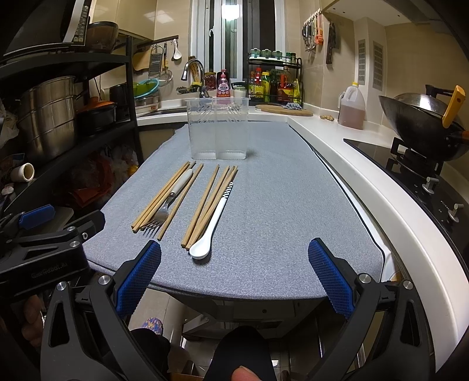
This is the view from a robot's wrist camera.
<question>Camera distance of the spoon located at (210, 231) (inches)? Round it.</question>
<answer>9</answer>
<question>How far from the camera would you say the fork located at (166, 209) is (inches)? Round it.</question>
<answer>11</answer>
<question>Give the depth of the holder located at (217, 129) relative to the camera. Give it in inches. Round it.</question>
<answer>16</answer>
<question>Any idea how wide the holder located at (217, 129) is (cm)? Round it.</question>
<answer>14</answer>
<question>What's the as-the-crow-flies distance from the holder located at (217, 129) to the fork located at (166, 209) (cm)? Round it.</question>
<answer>24</answer>
